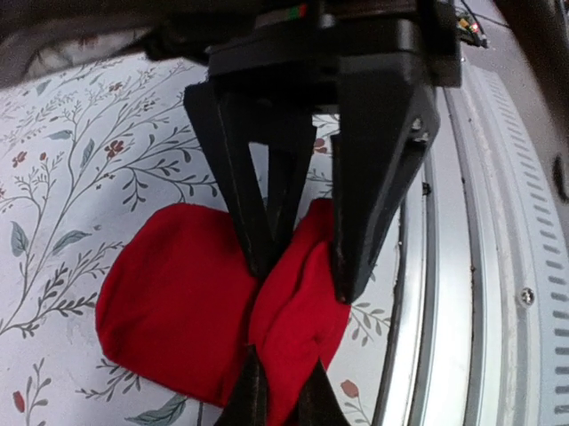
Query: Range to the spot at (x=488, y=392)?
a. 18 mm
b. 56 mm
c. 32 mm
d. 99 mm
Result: d
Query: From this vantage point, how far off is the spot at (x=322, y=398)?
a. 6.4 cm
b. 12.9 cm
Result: a
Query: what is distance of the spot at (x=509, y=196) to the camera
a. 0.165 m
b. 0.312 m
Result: a
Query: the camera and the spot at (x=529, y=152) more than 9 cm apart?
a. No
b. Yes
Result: b
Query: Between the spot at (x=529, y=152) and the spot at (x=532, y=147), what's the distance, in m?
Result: 0.012 m
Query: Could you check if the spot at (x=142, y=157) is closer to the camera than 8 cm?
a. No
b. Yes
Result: a
